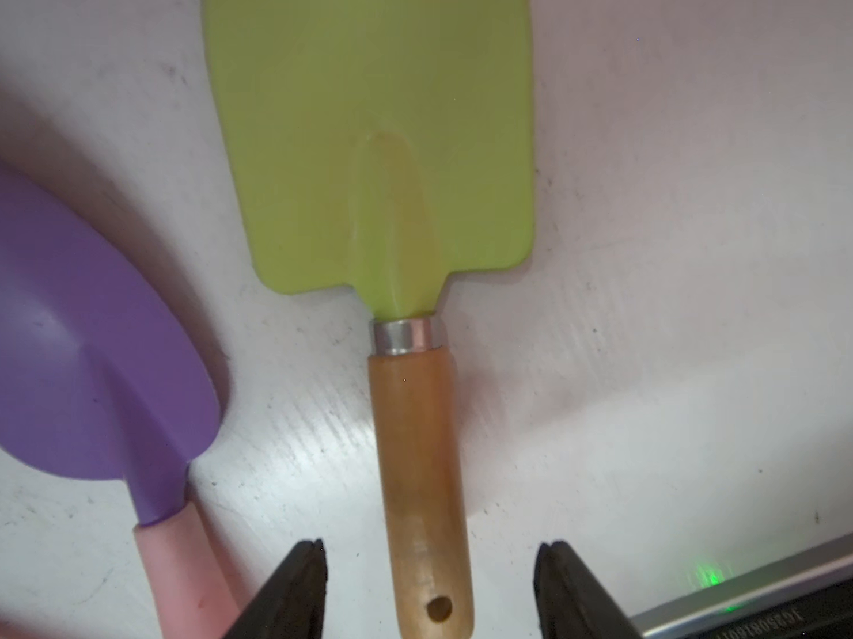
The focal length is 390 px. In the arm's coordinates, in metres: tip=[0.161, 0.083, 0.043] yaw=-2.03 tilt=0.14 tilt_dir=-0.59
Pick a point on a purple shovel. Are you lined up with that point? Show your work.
Purple shovel: at (41, 329)
Going straight down, the gripper lands at: (443, 540)
Error right in the picture: about -0.110 m
Error up in the picture: about 0.047 m
Picture right, in the arm's axes = (cos(yaw), sin(yaw)) = (cos(-2.03), sin(-2.03)) = (-0.443, -0.896)
Picture up, in the arm's axes = (-sin(yaw), cos(yaw)) = (0.896, -0.443)
Move = error right * picture right + error up * picture up = -0.110 * (-0.443, -0.896) + 0.047 * (0.896, -0.443) = (0.091, 0.078) m
New position = tip + move = (0.161, 0.083) + (0.091, 0.078) = (0.252, 0.161) m
Distance to move = sqrt(0.091^2 + 0.078^2) = 0.120 m
Lined up (within 0.02 m)? 0.120 >= 0.02, so no
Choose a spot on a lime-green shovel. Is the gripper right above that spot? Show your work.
Lime-green shovel: at (372, 97)
Going straight down, the gripper lands at: (443, 540)
Error right in the picture: about -0.016 m
Error up in the picture: about 0.100 m
Picture right, in the arm's axes = (cos(yaw), sin(yaw)) = (cos(-2.03), sin(-2.03)) = (-0.443, -0.896)
Picture up, in the arm's axes = (-sin(yaw), cos(yaw)) = (0.896, -0.443)
Move = error right * picture right + error up * picture up = -0.016 * (-0.443, -0.896) + 0.100 * (0.896, -0.443) = (0.097, -0.030) m
New position = tip + move = (0.161, 0.083) + (0.097, -0.030) = (0.258, 0.053) m
Distance to move = sqrt(0.097^2 + (-0.030)^2) = 0.102 m
Lined up (within 0.02 m)? 0.102 >= 0.02, so no
